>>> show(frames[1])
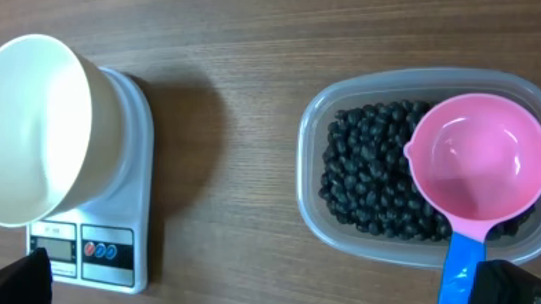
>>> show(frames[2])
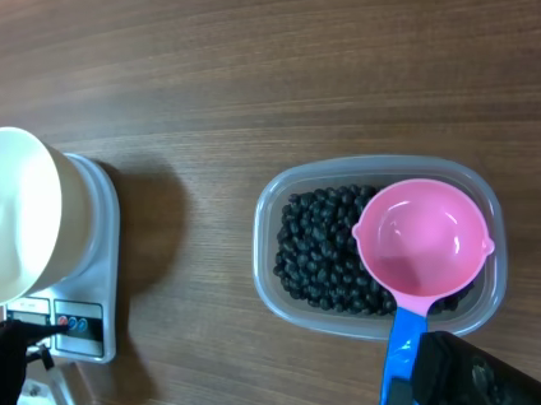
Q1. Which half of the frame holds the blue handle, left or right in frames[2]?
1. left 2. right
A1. 2.

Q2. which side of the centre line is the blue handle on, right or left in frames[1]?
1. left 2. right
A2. 2.

